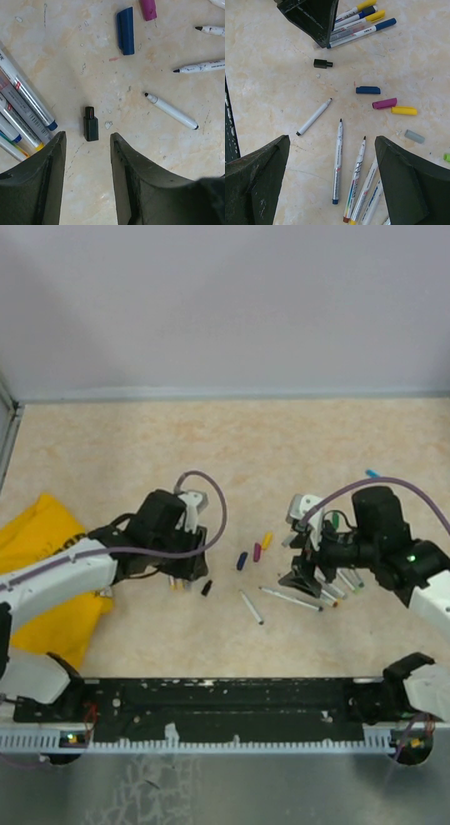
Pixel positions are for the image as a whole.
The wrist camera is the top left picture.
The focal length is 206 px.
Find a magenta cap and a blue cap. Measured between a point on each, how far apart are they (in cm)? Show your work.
Magenta cap: pixel (146, 0), depth ≈ 18.6 cm
Blue cap: pixel (125, 24), depth ≈ 18.5 cm
Offset across the image ≈ 3.0 cm
Depth offset = 18.6 − 18.5 = 0.1 cm
Distance = √(offset across the image² + depth offset²) = √(3.0² + 0.1²) = 3.0 cm
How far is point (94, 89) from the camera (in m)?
0.204
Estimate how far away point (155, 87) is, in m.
0.222
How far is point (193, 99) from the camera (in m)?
0.240
